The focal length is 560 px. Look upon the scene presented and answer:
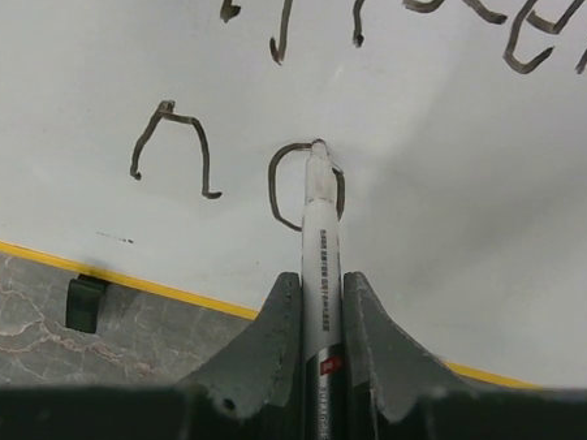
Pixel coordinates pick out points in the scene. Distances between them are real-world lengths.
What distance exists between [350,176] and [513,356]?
0.415ft

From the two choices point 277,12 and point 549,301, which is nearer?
point 277,12

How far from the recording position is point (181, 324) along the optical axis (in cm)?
27.4

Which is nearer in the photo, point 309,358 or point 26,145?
point 309,358

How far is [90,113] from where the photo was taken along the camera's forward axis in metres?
0.18

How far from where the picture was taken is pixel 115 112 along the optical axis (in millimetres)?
181

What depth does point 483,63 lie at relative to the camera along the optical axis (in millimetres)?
149

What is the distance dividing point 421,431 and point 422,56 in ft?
0.44

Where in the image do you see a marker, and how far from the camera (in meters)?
[318, 218], 0.149 meters

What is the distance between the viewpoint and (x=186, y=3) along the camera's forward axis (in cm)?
15.1

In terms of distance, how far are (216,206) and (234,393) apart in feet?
0.46

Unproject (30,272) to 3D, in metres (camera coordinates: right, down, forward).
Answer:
(-0.120, 0.024, 0.265)

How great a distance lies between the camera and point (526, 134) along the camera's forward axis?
0.536 feet

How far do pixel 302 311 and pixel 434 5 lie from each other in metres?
0.09

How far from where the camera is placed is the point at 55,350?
0.27 meters

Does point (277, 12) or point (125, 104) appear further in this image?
point (125, 104)

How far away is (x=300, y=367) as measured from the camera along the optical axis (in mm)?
84

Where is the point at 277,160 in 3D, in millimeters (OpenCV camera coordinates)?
(-5, -19, 186)
